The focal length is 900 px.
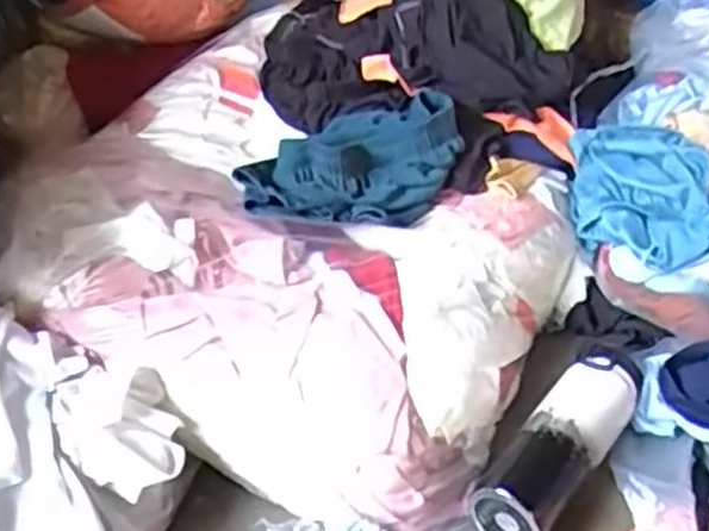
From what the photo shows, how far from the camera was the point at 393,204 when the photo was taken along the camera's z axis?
1.04 meters

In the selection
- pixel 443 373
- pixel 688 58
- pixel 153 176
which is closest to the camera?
pixel 443 373

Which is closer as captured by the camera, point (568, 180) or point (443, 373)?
point (443, 373)

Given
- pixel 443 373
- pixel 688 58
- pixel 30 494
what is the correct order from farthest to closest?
1. pixel 688 58
2. pixel 443 373
3. pixel 30 494

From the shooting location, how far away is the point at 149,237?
910mm

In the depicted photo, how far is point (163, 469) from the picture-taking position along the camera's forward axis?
0.82 metres

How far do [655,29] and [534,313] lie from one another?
515 millimetres

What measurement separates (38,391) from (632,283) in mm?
659

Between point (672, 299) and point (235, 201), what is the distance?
1.661 feet

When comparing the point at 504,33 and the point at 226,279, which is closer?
the point at 226,279

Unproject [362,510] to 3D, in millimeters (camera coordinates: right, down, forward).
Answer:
(8, 230, 845)

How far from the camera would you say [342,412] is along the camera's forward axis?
2.824 ft

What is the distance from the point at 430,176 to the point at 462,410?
0.984 feet

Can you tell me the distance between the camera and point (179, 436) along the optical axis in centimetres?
85.1

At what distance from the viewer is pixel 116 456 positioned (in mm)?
807

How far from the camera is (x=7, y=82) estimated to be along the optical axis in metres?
1.42

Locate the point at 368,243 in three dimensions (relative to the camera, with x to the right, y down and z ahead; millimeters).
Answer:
(16, -24, 992)

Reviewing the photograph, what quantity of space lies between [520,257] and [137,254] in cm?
42.9

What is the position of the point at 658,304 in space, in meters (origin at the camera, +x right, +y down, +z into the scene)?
(0.347, 0.044, 1.040)

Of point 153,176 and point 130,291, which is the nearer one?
point 130,291

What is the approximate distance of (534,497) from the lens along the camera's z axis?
2.792ft

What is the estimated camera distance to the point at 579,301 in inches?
44.05

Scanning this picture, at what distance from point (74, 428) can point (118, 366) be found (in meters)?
0.09
